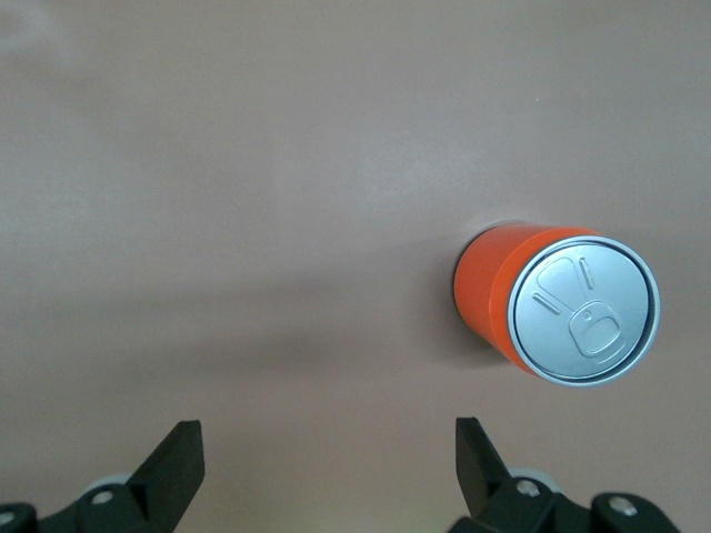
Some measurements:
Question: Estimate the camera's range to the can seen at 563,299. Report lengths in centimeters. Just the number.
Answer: 46

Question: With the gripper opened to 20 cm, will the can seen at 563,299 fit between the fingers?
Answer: Yes.

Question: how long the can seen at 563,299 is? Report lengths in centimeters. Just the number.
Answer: 25

